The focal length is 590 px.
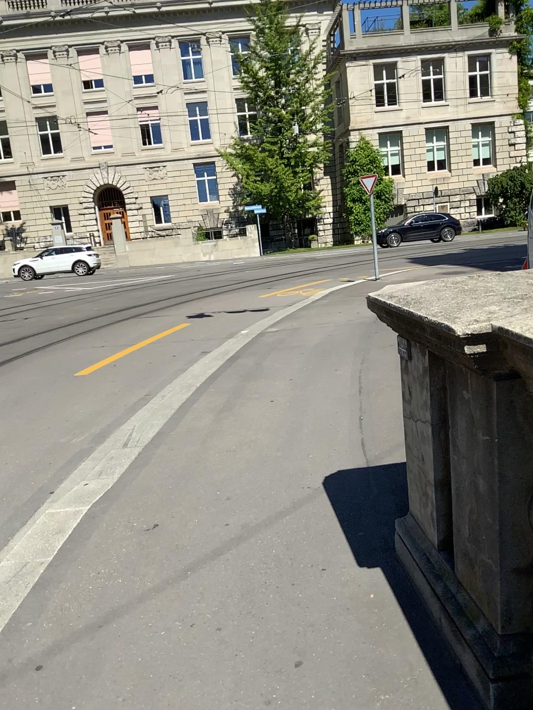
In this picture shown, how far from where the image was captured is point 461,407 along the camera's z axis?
1614 mm

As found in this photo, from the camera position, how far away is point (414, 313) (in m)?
1.63

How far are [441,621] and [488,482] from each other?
2.03ft

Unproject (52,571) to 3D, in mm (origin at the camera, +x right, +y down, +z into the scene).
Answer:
(-920, 936, 2531)

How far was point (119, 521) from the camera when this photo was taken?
293cm

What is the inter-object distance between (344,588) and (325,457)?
4.41 ft

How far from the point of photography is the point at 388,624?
1.97 meters

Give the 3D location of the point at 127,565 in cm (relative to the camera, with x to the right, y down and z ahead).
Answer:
(-59, 91, 251)

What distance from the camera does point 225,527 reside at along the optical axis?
8.95 ft

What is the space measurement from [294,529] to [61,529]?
1.36 m

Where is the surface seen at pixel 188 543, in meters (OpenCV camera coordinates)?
(-0.35, 0.85, 2.63)

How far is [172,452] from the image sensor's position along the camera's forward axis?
3812 millimetres

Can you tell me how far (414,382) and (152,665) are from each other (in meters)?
1.25

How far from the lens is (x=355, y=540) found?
250cm

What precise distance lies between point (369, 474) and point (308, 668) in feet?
4.62

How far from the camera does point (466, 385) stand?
155 centimetres

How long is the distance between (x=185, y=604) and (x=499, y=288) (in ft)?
5.16

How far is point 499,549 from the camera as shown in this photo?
4.94 ft
